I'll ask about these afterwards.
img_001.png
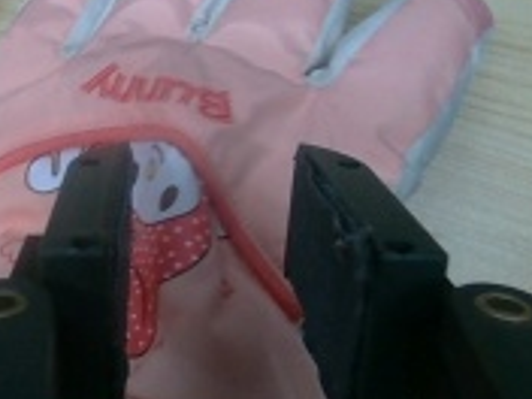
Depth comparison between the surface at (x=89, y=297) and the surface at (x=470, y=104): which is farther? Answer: The surface at (x=470, y=104).
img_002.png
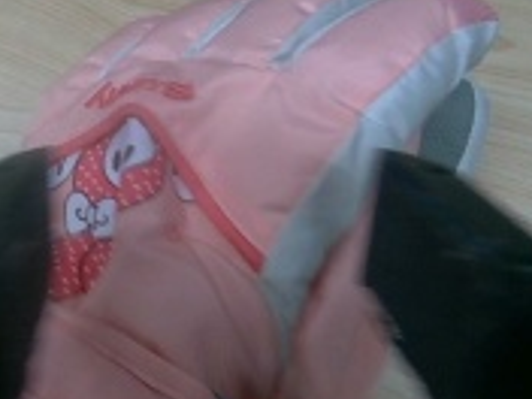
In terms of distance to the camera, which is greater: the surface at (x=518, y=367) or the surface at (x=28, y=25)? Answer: The surface at (x=28, y=25).
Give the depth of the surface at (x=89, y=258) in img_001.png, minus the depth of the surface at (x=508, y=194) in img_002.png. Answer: -16.6 centimeters.
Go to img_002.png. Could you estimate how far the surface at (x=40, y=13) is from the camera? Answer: 26.0 centimeters.
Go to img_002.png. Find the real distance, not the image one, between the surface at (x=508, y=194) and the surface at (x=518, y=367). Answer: 17.0 centimeters.
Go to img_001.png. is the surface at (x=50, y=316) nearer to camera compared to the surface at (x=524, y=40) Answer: Yes.
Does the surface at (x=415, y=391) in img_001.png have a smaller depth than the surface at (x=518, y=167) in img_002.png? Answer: Yes.
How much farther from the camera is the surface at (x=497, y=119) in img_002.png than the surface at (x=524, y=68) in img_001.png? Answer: 4.6 centimeters.
